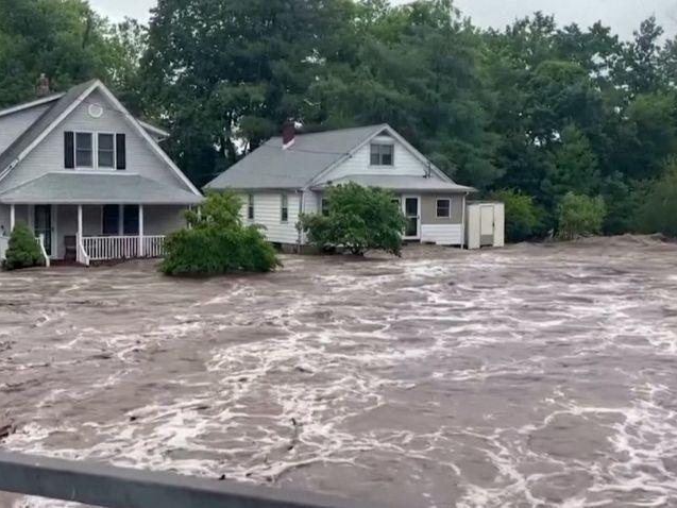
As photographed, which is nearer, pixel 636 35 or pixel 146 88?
pixel 146 88

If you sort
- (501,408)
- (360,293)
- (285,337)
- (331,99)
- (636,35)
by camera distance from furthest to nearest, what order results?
(636,35)
(331,99)
(360,293)
(285,337)
(501,408)

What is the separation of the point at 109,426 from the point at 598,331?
9888mm

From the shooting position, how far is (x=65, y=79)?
1848 inches

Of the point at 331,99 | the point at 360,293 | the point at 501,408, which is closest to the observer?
the point at 501,408

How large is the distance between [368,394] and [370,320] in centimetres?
649

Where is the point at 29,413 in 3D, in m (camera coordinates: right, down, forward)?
(-3.40, 1.76, 9.87)

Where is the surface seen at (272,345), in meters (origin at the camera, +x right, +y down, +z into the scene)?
(-1.06, 1.48, 14.57)

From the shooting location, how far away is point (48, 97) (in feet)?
108

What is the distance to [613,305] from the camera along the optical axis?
65.3 feet

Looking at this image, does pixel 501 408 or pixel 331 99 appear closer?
pixel 501 408

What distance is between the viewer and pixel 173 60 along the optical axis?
5431 centimetres

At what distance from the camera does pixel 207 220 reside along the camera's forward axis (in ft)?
87.5

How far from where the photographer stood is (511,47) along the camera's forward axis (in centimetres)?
6238

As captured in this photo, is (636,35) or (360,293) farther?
(636,35)

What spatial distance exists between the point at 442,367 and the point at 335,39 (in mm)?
44877

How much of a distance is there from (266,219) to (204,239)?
39.8 feet

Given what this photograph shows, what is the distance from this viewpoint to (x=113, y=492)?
2.49m

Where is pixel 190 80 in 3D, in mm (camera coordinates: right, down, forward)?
(-8793, -10342, 53621)

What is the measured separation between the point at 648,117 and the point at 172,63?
27901 mm

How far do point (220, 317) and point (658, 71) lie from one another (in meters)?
54.6

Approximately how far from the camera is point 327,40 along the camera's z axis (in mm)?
55347

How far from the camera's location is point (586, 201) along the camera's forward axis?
145ft
